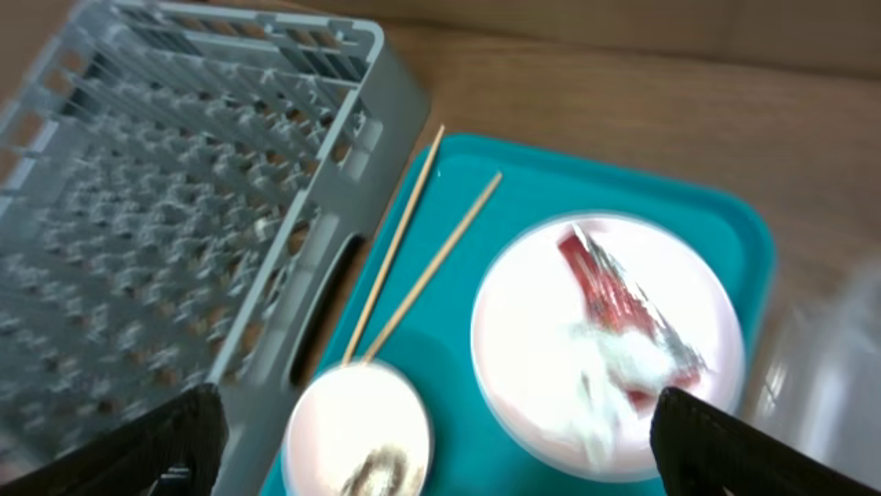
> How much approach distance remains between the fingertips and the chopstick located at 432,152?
347 mm
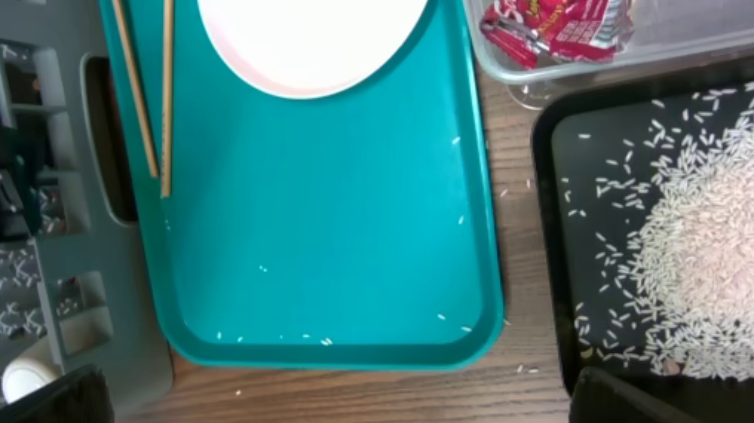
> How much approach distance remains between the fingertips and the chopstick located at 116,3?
374 mm
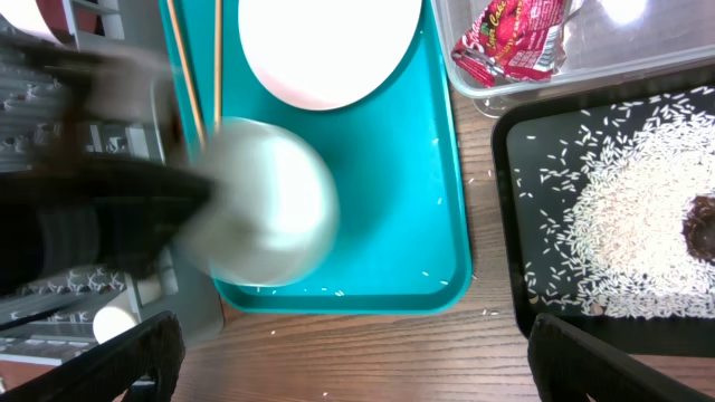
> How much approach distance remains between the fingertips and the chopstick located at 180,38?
373 mm
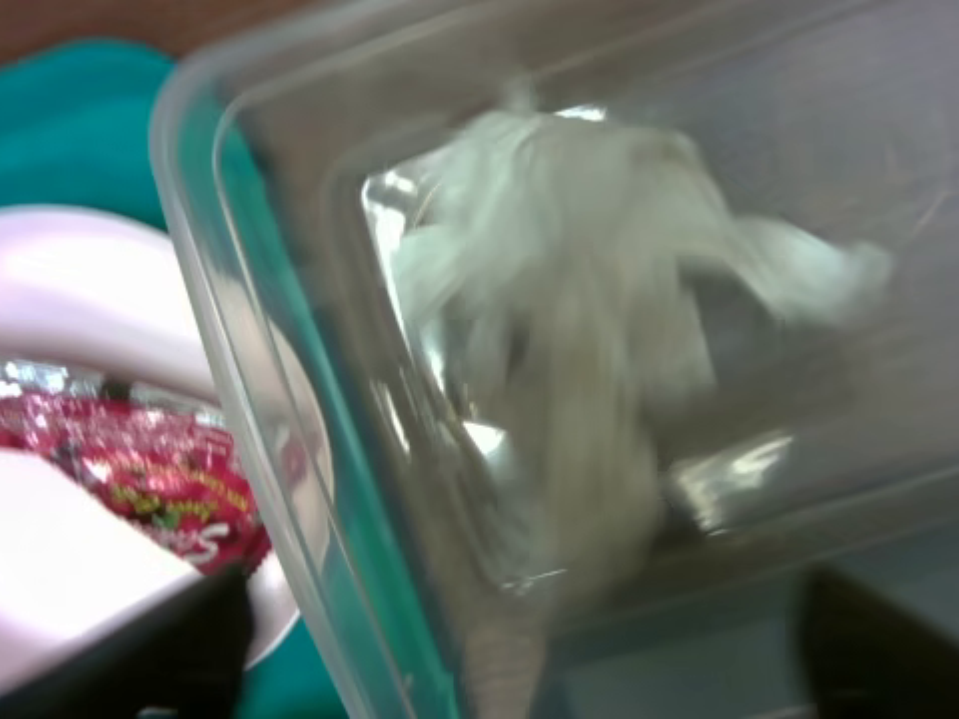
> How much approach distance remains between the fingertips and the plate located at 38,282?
143 mm
